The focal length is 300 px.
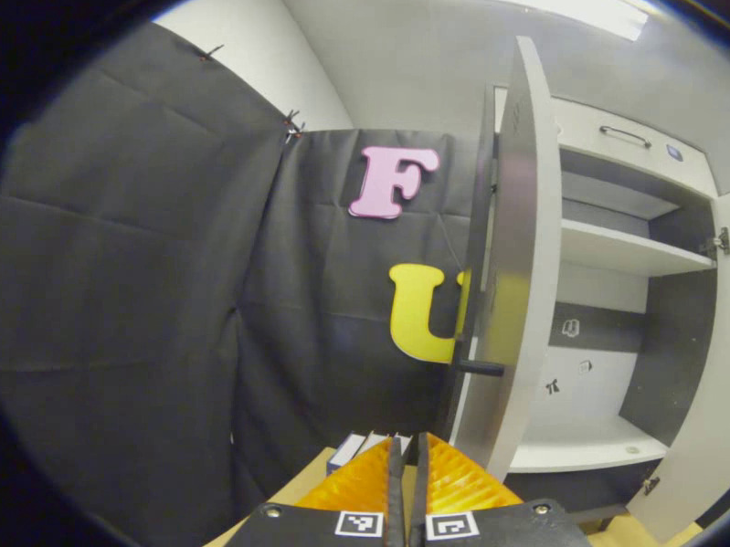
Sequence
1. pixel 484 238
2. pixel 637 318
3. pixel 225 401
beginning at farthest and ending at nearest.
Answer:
pixel 225 401 > pixel 637 318 > pixel 484 238

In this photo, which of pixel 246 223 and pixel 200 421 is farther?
pixel 246 223

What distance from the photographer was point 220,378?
2.508ft

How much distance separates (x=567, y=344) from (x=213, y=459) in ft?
3.625

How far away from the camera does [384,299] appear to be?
33.27 inches

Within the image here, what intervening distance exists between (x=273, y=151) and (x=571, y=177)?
3.240 feet

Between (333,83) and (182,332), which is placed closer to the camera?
(182,332)

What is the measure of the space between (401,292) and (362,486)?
0.761 metres

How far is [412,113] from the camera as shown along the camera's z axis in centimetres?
216.0

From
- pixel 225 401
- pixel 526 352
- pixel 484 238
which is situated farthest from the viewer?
pixel 225 401

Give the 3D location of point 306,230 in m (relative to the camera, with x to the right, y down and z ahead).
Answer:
(-0.196, -0.162, 0.947)

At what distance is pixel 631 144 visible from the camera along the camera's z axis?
0.299 m

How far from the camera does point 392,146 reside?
0.975 m

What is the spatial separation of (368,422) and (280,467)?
433mm

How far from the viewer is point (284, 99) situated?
1.233m

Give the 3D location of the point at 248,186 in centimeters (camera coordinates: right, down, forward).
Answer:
(-39.9, -33.1, 88.9)

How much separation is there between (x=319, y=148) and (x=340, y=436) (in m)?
1.170

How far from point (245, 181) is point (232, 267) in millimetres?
322

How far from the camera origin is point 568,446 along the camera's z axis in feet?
1.240

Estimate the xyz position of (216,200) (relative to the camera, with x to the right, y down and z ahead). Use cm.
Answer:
(-45.0, -25.0, 76.8)

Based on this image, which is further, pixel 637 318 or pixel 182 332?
pixel 182 332

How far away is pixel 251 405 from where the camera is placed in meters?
0.842

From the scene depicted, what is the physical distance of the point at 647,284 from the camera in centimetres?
47.7
